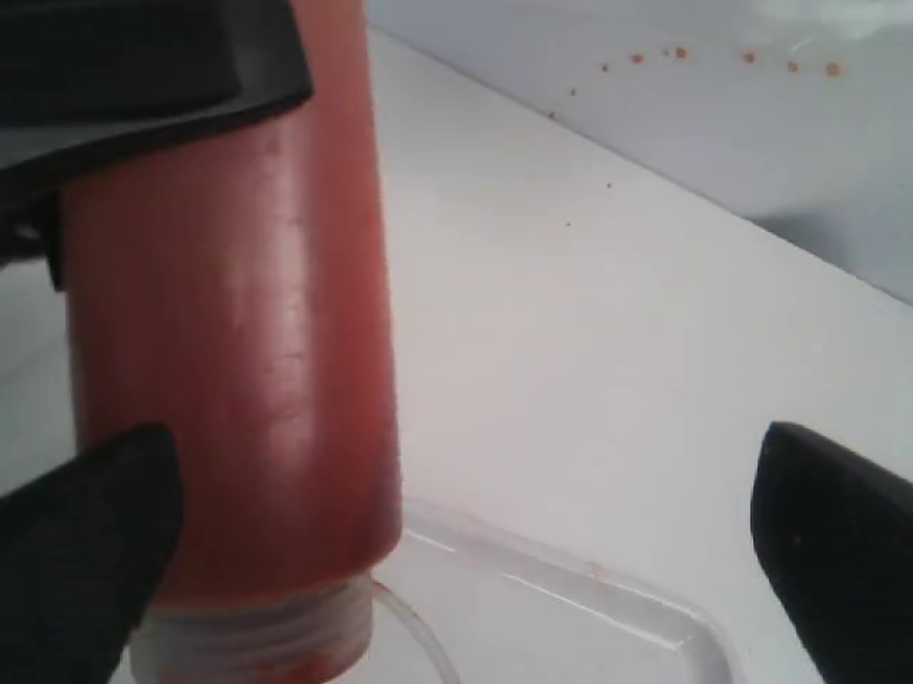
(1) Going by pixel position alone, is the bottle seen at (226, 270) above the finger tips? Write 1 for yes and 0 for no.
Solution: 1
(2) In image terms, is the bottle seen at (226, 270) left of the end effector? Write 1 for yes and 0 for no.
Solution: 1
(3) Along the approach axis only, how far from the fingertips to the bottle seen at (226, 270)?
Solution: 1.0 centimeters
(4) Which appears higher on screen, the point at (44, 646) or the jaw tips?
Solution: the jaw tips
